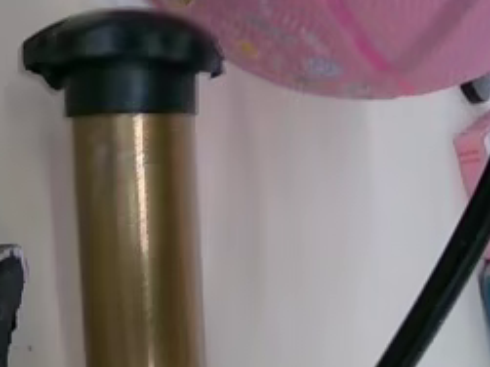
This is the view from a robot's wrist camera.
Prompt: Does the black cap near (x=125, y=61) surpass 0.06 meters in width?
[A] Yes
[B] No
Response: B

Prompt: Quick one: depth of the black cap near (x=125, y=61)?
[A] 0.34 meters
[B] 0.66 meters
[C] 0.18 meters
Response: C

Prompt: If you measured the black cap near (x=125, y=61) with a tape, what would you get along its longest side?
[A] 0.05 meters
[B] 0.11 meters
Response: A

